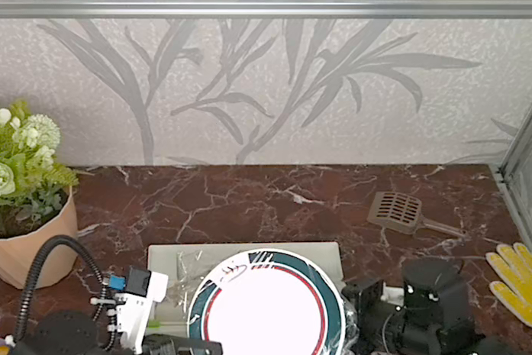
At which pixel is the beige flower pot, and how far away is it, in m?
(1, 232), 0.970 m
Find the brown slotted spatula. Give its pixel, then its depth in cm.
(396, 211), 113.2 cm
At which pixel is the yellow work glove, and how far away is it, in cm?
(530, 295), 101.9 cm
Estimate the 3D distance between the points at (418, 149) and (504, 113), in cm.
18.3
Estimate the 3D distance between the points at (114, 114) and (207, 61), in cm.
23.2
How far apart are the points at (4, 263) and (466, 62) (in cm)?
92.5
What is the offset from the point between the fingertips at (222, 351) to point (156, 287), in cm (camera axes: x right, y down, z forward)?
-7.2, -7.8, -3.7
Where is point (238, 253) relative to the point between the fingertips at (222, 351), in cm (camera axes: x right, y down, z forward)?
1.8, -11.4, -0.7
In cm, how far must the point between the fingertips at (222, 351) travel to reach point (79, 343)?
19.7
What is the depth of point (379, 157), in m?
1.26
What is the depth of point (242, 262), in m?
0.64
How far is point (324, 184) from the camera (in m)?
1.21
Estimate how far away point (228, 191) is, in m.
1.20
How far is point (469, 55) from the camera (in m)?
1.07
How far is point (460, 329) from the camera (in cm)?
63.3
